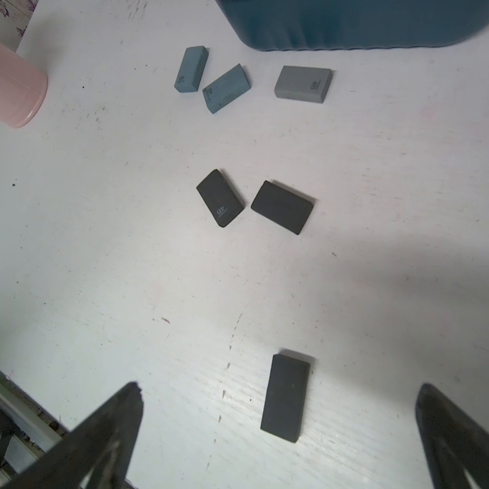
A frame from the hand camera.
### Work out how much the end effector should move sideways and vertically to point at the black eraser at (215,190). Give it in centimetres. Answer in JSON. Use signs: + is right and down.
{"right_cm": -5.2, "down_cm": -2.0}

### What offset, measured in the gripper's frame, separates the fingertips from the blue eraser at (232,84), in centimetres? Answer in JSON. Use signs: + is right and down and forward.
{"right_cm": -4.2, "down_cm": -9.8, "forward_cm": 23.1}

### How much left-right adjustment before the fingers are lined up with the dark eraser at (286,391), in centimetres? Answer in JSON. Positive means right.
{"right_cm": 0.7}

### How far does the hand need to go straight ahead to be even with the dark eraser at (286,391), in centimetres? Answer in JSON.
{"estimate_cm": 5.8}

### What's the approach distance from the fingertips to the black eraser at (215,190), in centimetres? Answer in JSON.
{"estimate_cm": 16.8}

